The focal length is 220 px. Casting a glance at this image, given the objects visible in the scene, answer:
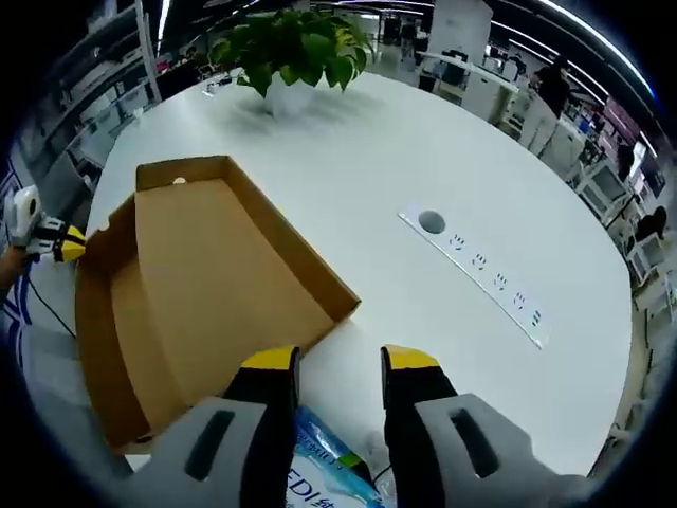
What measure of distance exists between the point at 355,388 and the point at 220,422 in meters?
0.169

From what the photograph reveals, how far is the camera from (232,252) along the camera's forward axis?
0.217 meters

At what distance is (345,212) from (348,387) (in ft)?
0.708

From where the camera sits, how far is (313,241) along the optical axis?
272 millimetres

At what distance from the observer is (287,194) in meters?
0.317

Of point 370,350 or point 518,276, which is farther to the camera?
point 518,276

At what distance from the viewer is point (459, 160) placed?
1.253ft

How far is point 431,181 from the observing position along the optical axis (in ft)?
1.112

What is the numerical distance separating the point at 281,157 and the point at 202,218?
0.653 feet

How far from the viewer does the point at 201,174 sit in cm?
27.9

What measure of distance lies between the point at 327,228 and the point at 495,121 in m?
3.156

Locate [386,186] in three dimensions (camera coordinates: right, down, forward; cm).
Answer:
(7.2, -9.7, 32.7)

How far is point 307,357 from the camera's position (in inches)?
7.88

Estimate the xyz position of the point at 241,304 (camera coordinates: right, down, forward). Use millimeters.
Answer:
(-86, 48, 179)

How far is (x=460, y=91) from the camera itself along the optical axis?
271.7 centimetres

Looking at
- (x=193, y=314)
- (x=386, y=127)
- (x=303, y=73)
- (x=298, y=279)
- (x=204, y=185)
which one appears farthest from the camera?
(x=386, y=127)

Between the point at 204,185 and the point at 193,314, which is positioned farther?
the point at 204,185
